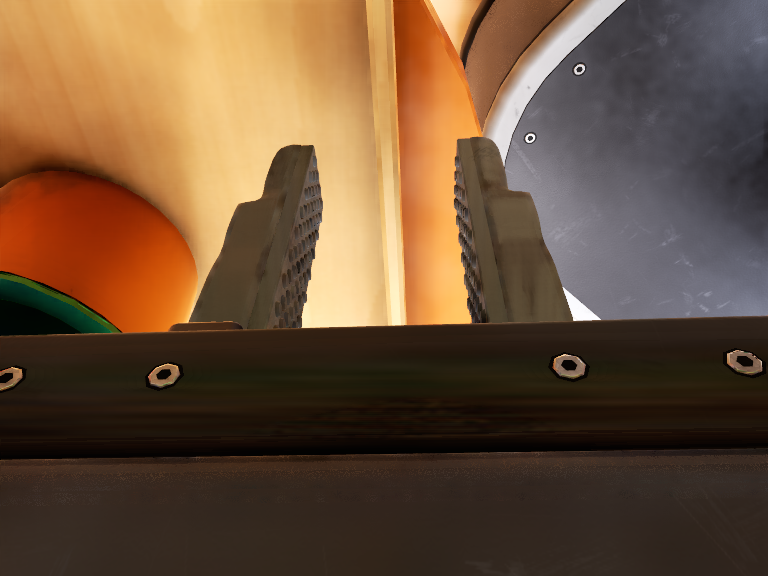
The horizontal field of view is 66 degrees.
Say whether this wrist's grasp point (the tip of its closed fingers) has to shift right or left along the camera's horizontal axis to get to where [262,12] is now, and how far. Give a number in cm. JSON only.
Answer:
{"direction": "left", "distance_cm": 3.6}

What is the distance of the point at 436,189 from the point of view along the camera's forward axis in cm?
21.2

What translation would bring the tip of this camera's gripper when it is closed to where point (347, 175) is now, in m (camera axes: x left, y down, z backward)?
(0.013, -0.008, -0.042)

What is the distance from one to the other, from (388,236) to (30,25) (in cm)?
12.3

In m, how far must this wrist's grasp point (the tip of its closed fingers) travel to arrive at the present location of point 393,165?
0.008

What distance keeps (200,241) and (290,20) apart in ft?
0.291

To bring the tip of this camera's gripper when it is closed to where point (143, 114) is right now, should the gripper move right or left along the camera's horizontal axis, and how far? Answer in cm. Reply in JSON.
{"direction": "left", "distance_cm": 7.9}

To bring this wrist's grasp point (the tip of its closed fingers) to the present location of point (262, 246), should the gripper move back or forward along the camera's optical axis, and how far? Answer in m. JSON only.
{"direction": "back", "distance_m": 0.043}

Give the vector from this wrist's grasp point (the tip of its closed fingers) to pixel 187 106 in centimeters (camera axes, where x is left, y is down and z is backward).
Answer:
(6.4, -2.7, -2.7)

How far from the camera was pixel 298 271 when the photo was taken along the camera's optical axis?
127 millimetres

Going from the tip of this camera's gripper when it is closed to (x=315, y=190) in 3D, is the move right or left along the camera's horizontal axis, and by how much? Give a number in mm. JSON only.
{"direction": "left", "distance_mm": 18}

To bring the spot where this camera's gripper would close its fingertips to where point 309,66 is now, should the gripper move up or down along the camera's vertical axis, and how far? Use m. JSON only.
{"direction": "up", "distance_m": 0.037}

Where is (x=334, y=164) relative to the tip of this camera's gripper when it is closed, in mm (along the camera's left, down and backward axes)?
(18, -11, -39)

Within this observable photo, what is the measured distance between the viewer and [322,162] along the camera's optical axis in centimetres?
19.9

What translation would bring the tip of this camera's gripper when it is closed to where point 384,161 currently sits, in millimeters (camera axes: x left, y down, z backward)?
(1, -5, -6)

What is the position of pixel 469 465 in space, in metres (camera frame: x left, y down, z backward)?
(-0.009, 0.019, -0.061)

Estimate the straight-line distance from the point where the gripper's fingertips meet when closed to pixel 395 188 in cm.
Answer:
1.3

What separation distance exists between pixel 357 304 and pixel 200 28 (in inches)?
4.51

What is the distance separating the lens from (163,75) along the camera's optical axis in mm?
182

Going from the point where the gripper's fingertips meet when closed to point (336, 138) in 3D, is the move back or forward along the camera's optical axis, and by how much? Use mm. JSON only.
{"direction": "forward", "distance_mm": 33}
